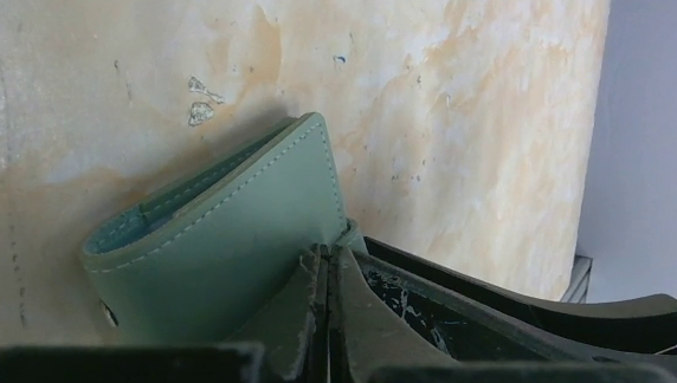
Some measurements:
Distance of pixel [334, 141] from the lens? 17.3 centimetres or so.
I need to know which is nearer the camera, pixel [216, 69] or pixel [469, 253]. Closer: pixel [216, 69]
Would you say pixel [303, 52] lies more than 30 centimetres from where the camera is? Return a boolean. False
